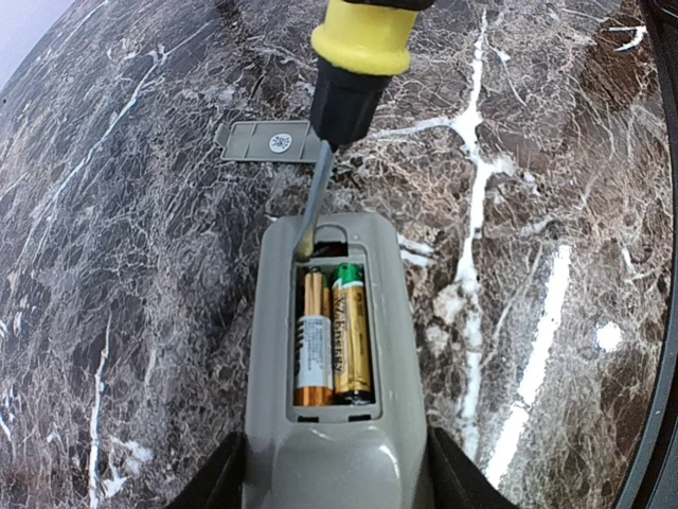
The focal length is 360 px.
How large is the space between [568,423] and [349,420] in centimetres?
8.9

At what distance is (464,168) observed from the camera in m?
0.146

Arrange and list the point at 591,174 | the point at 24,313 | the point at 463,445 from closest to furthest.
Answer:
the point at 463,445, the point at 591,174, the point at 24,313

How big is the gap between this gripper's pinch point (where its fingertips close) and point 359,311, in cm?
4.0

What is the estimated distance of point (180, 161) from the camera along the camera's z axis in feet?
0.593

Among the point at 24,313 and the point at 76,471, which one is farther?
the point at 24,313

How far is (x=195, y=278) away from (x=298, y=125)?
3.42 inches

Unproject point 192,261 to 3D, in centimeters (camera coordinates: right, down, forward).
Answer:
(-6.3, 0.3, 15.9)

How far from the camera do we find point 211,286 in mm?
152

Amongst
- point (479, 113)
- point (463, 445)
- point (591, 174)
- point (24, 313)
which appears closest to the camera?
point (463, 445)

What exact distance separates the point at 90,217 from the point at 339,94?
0.190 m

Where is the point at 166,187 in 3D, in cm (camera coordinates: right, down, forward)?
(-8.7, -3.6, 17.7)

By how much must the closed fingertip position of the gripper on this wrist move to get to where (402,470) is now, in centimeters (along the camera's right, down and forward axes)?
(1.4, -0.4, -1.8)

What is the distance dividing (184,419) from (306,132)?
0.461ft

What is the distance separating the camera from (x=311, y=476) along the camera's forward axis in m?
0.074

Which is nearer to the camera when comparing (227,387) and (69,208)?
(227,387)

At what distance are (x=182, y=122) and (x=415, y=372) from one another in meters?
0.183

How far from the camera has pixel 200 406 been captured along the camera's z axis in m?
0.136

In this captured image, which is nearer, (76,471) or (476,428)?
(476,428)

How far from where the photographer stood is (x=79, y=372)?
15.4 cm

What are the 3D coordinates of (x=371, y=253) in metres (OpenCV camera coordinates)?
(0.013, -0.001, 0.118)

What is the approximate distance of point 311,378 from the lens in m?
0.092

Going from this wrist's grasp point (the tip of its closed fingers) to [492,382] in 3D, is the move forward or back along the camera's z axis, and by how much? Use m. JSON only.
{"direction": "forward", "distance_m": 0.024}

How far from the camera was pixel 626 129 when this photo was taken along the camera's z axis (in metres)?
0.134

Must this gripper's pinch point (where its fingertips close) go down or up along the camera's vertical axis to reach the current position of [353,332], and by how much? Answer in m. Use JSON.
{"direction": "up", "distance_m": 0.033}

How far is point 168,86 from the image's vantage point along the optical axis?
20.9 cm

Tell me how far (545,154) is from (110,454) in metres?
0.248
